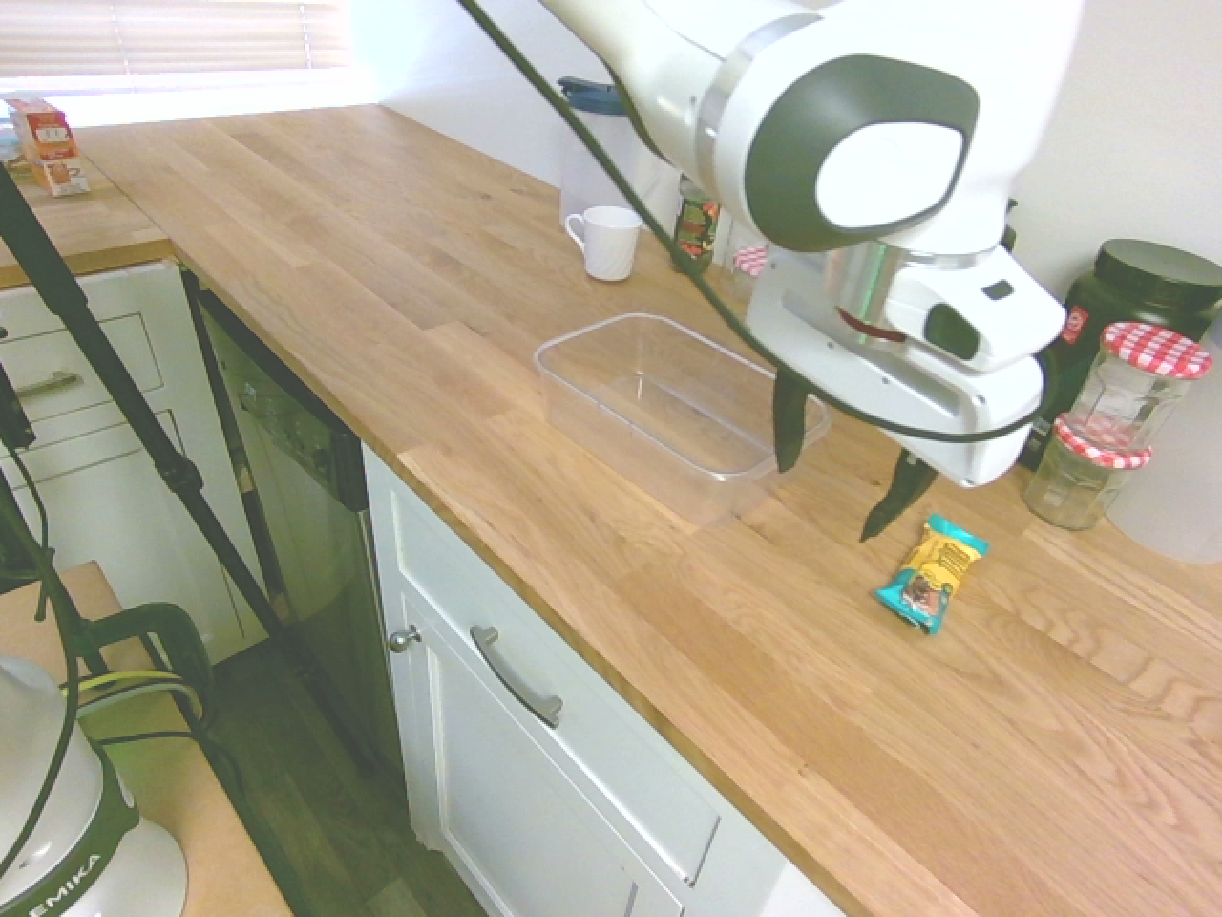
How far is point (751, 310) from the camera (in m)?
0.527
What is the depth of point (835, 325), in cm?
47.0
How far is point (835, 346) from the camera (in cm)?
47.3
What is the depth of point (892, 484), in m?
0.483
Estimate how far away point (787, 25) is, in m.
0.319
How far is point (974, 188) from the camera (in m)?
0.358
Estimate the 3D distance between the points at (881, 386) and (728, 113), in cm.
20.2
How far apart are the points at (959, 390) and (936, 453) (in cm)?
4.2
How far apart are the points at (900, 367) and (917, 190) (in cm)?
13.6
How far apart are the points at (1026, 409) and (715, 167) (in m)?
0.214
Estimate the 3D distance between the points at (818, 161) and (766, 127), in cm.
2.5
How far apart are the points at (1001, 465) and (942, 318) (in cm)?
9.6
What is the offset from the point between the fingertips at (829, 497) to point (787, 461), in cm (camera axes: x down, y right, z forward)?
-2.7, -2.7, 1.6
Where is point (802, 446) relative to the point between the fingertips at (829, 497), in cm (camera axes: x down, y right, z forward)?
-3.9, -1.6, 1.6
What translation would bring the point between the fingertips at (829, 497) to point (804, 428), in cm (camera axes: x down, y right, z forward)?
-5.1, -1.8, 0.3
